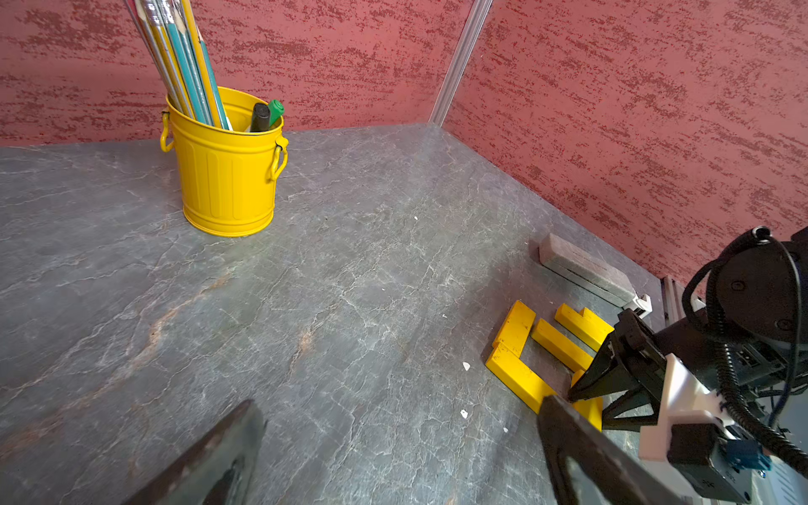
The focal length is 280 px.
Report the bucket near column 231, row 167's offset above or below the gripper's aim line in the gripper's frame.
up by 3.3 cm

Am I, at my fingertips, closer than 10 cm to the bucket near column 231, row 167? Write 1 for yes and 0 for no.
0

